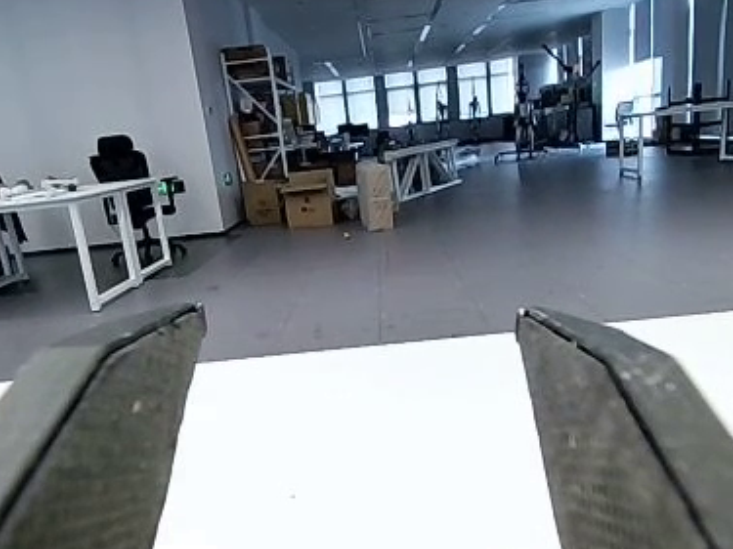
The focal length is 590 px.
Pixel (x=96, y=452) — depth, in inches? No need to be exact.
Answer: Around 3 inches.
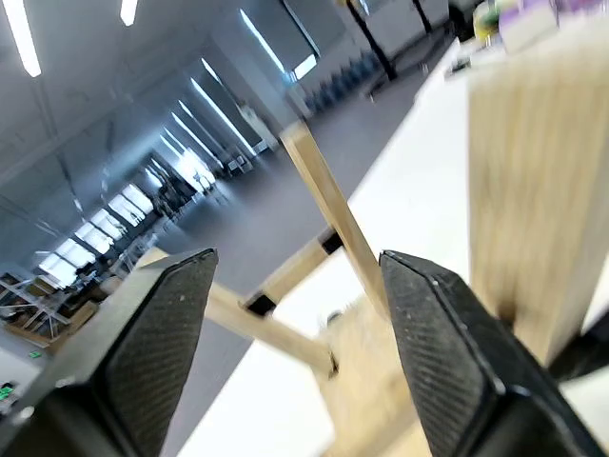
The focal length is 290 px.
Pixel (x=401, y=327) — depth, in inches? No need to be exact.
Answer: Around 3 inches.
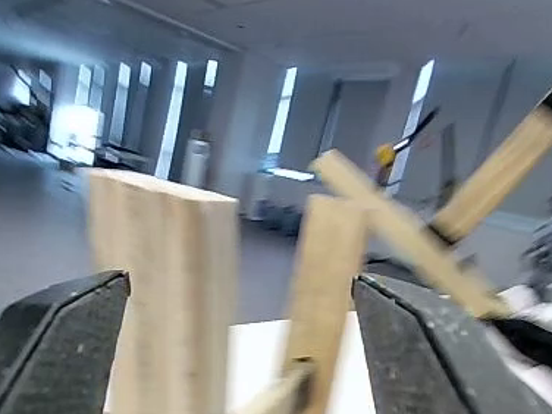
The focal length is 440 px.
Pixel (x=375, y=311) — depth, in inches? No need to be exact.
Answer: Around 3 inches.
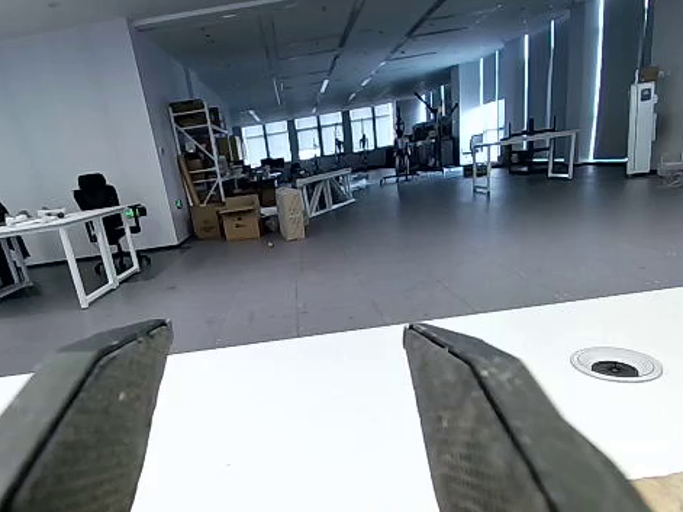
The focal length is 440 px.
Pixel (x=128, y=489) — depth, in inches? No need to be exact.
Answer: Around 3 inches.
